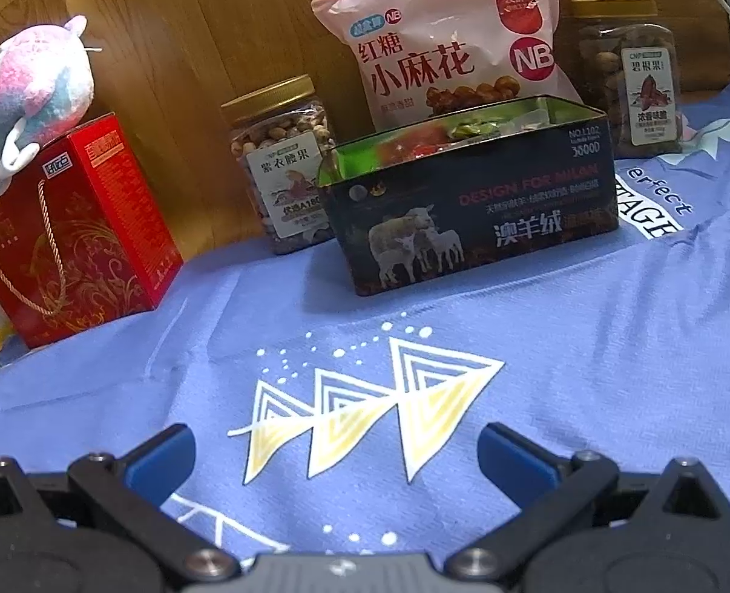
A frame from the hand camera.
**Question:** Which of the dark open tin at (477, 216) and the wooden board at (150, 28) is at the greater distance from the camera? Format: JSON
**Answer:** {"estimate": "wooden board"}

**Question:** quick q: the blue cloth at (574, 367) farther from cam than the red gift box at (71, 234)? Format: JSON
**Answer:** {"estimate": false}

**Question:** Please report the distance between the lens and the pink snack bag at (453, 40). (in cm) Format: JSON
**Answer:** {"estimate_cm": 36.1}

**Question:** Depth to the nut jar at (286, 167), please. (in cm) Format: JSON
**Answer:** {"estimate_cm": 39.5}

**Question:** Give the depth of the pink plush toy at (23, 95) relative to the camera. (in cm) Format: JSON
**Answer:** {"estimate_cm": 28.8}

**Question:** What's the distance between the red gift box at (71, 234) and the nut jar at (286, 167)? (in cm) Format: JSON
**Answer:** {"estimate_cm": 22.5}

